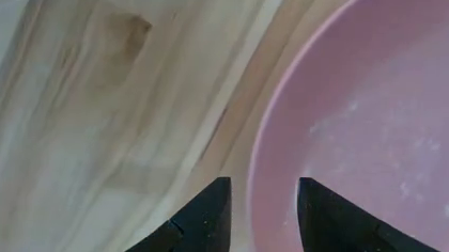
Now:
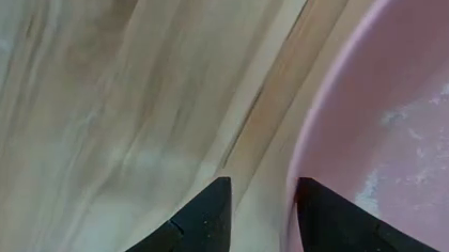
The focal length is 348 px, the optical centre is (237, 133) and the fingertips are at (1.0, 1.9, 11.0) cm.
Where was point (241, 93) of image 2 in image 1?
[213, 109]
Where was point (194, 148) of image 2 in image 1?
[178, 151]
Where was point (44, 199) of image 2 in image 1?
[60, 189]
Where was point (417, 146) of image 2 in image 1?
[335, 148]
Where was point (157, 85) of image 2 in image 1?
[154, 102]
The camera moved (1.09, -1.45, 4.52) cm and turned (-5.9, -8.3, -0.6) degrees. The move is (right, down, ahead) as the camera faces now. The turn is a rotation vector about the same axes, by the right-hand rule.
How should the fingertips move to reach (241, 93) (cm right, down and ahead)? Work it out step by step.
In image 1: (213, 109)
Lens distortion: small
Corrected for the turn = (213, 109) rotated by (5.9, 8.3, 0.6) degrees = (264, 73)
Parallax in x = 264 - 241 = 23 px
Pixels from centre = 264 - 237 = 27 px
Depth = (focal length × move right - pixels from centre × move ahead) / parallax = (348 × 1.09 - 27 × 4.52) / 23 = (379.32 - 122.04) / 23 = 257.28 / 23 = 11.2 cm
Right of the camera = (x - centre x) × depth / focal length = (241 - 237) × 11.2 / 348 = 0.1 cm
Down from the camera = (y - centre y) × depth / focal length = (93 - 133) × 11.2 / 348 = -1.3 cm
Offset = (right, down, depth) - fingertips = (0.1, -1.3, 11.2) - (1.0, 1.9, 11.0) = (-0.9, -3.2, 0.2) cm
Would closing now pinch that exact spot? no
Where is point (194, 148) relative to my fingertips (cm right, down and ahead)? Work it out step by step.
In image 1: (178, 151)
Lens distortion: small
Corrected for the turn = (178, 151) rotated by (5.9, 8.3, 0.6) degrees = (229, 115)
Parallax in x = 229 - 194 = 35 px
Pixels from centre = 229 - 237 = -8 px
Depth = (focal length × move right - pixels from centre × move ahead) / parallax = (348 × 1.09 - (-8) × 4.52) / 35 = (379.32 - (-36.16)) / 35 = 415.48 / 35 = 11.9 cm
Right of the camera = (x - centre x) × depth / focal length = (194 - 237) × 11.9 / 348 = -1.5 cm
Down from the camera = (y - centre y) × depth / focal length = (148 - 133) × 11.9 / 348 = 0.5 cm
Offset = (right, down, depth) - fingertips = (-1.5, 0.5, 11.9) - (1.0, 1.9, 11.0) = (-2.5, -1.4, 0.9) cm
Would closing now pinch that exact spot? maybe
